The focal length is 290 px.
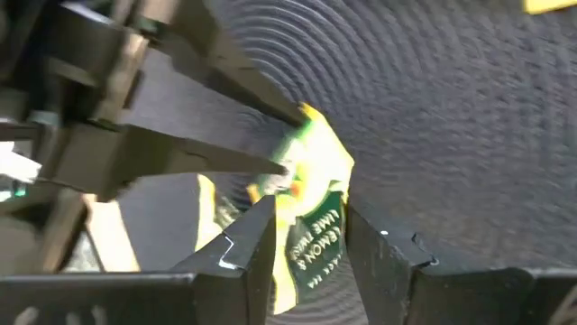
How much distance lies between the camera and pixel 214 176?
18.8 centimetres

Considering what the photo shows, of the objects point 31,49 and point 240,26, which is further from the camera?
point 240,26

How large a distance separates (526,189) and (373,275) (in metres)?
0.064

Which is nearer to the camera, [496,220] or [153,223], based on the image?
[496,220]

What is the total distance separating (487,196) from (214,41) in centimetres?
12.4

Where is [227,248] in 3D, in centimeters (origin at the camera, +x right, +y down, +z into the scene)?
(-1.3, 2.0, 6.6)

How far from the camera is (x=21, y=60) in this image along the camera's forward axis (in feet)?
0.322

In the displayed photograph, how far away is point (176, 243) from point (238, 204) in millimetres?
94

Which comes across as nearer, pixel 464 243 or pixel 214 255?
pixel 214 255

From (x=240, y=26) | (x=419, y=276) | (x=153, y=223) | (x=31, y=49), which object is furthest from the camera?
(x=153, y=223)

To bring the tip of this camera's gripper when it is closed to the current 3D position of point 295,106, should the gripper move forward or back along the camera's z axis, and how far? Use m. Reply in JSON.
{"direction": "forward", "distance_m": 0.036}

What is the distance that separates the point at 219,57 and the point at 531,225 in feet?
0.441

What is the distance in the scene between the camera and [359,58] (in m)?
0.127

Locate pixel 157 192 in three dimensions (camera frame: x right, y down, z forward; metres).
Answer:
(-0.107, 0.026, 0.245)

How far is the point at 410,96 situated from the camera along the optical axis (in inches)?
4.58

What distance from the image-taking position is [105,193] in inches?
4.35

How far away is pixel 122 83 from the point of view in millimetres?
110

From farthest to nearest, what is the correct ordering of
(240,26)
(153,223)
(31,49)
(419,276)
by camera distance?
(153,223)
(240,26)
(31,49)
(419,276)

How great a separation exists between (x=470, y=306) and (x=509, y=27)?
94mm

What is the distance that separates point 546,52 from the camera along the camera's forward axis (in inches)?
3.56

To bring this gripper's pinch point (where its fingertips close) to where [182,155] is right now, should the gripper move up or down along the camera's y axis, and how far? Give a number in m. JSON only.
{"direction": "up", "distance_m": 0.021}

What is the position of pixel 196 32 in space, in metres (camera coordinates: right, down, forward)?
(-0.038, -0.054, 0.122)

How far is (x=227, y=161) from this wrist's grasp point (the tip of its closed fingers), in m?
0.050

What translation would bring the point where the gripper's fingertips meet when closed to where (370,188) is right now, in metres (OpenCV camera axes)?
(0.027, -0.006, 0.022)

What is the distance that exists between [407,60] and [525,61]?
37mm

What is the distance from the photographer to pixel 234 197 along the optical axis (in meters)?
0.178

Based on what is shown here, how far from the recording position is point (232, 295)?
0.155 ft
